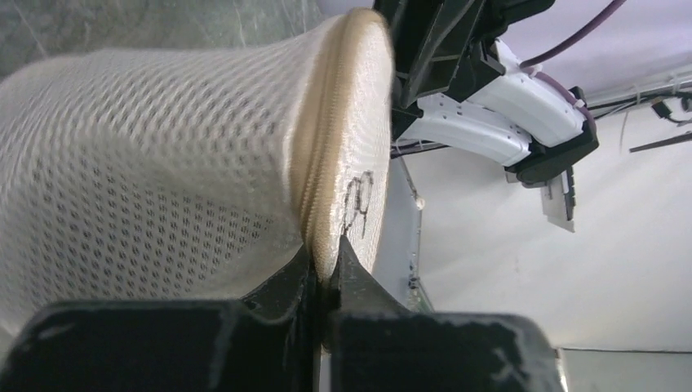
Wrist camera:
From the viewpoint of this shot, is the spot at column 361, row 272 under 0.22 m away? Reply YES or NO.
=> YES
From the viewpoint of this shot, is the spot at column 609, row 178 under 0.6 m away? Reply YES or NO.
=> NO
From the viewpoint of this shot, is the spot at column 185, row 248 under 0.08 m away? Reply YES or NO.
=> NO
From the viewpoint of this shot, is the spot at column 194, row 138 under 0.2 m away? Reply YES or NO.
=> YES
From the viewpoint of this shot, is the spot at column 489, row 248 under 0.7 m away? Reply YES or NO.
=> NO
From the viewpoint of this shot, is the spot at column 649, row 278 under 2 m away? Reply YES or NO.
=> YES
